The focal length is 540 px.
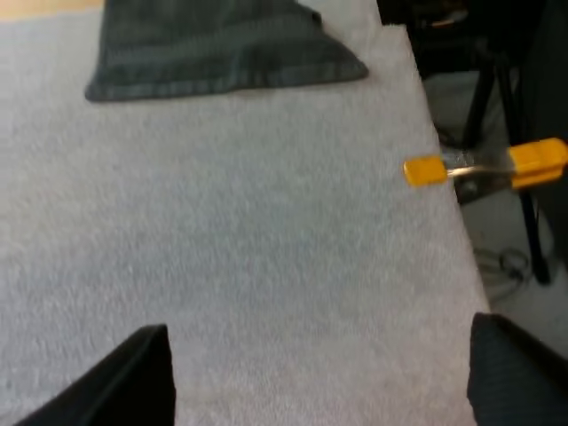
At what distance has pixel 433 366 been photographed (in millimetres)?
383

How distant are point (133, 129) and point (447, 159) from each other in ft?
0.953

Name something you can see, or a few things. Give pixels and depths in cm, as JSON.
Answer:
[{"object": "towel", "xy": [213, 49], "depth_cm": 53.6}, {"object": "orange clamp", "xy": [489, 164], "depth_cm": 47.8}]

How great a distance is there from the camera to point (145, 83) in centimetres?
53.1

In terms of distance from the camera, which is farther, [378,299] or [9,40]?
[9,40]

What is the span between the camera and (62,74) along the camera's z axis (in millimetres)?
555

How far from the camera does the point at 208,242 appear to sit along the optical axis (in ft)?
1.467

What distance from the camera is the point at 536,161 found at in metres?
0.487

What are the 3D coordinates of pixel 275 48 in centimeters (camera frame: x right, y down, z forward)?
(-1.5, -16.8, 52.7)

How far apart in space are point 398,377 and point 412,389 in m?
0.012

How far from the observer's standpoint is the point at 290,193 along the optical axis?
18.34 inches

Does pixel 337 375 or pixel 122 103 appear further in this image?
pixel 122 103

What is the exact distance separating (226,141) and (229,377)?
0.217 metres

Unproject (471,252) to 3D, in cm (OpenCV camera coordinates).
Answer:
(14.3, 2.5, 42.9)

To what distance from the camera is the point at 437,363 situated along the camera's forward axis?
15.12 inches

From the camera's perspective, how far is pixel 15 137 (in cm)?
51.9

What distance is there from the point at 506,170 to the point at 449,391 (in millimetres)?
212
